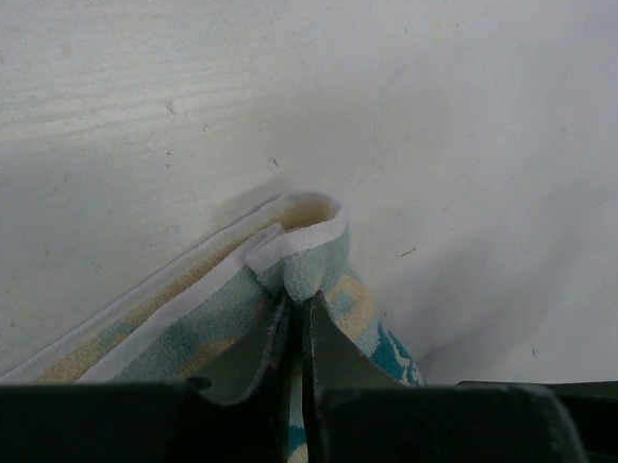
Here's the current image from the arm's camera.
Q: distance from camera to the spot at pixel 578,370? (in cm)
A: 30.4 centimeters
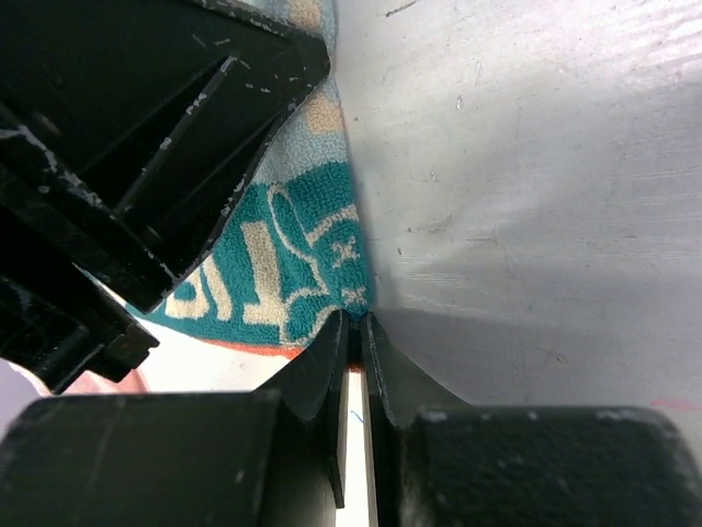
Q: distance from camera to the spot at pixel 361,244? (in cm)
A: 14.3 centimeters
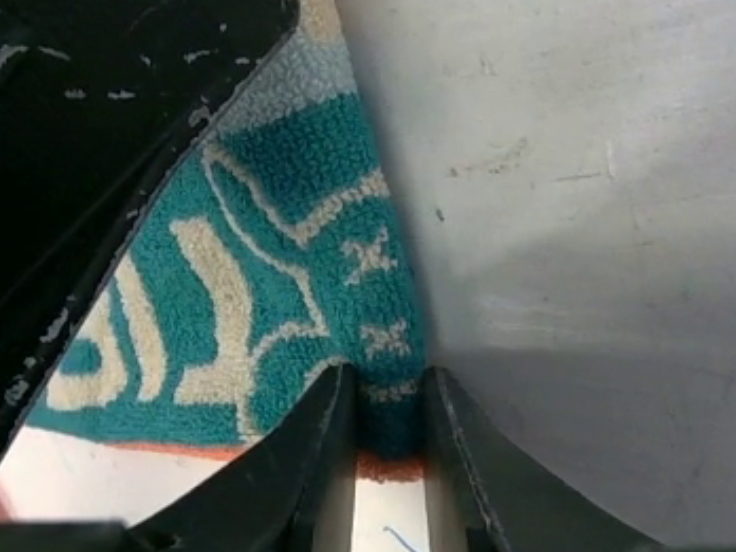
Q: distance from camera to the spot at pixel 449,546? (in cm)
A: 11.0 centimeters
